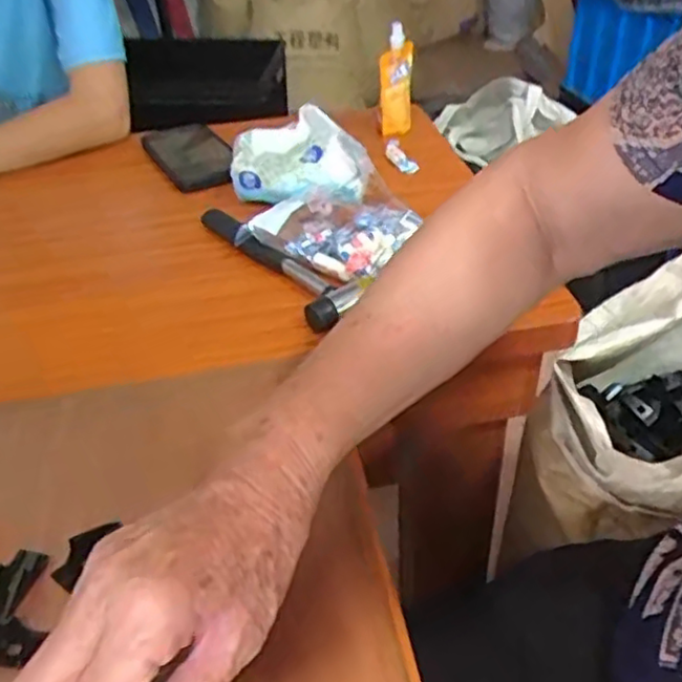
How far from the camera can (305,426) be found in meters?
0.305

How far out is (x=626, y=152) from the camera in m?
0.299

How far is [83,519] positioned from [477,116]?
144.8 centimetres

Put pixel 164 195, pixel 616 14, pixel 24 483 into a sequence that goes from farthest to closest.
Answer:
pixel 616 14
pixel 164 195
pixel 24 483

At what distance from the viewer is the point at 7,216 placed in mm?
656

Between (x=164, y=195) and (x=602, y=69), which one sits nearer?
(x=164, y=195)

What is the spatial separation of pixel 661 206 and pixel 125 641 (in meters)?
0.292

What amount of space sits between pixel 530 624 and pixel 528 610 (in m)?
0.011

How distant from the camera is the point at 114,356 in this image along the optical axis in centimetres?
52.3

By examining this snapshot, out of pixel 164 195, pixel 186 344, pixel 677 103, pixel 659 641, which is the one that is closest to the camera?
pixel 677 103

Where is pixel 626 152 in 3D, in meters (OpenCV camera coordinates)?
(0.122, -0.081, 0.299)

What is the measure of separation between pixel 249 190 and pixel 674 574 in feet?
1.609

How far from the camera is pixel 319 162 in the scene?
68.4cm

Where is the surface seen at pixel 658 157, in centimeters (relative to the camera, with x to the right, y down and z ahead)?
(13.2, -7.6, 29.0)

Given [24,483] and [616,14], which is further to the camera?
[616,14]

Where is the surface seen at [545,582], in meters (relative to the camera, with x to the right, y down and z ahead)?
(0.138, 0.164, 0.473)

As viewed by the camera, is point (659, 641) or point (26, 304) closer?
point (659, 641)

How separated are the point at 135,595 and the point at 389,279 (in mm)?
190

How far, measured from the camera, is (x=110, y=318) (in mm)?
557

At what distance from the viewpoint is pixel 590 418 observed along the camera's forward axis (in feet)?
1.841

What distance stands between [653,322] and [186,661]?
51.4cm

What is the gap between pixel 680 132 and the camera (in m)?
0.279

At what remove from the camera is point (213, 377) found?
1.607 feet
